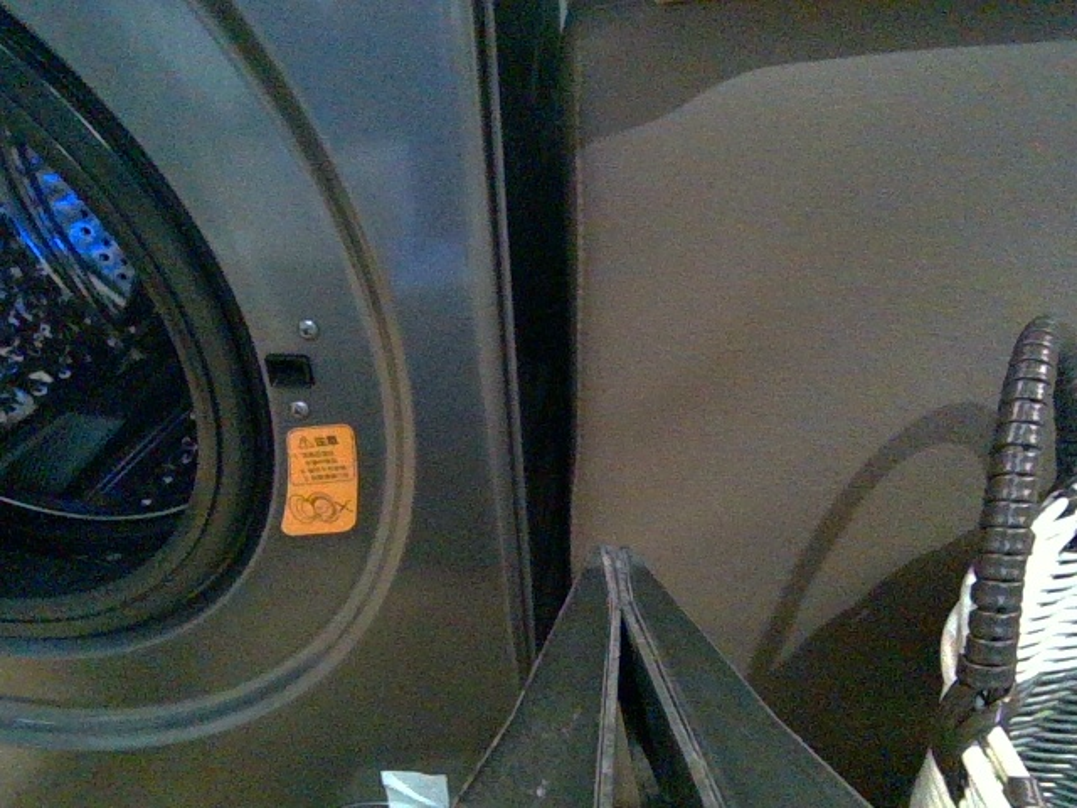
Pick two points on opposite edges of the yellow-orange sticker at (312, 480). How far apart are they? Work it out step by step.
Real size: about 3.2 cm
Edge pixels: (288, 480), (357, 480)
Size in pixels = 357 - 288 = 69 px
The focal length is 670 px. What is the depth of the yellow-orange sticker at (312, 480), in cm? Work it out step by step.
Depth = focal length * real size / size in pixels = 670 * 3.2 / 69 = 31.1 cm
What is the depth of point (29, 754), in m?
0.418
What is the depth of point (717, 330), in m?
0.264
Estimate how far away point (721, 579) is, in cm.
32.3
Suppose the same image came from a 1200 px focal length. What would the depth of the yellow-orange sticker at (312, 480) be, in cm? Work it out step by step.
Depth = focal length * real size / size in pixels = 1200 * 3.2 / 69 = 55.7 cm
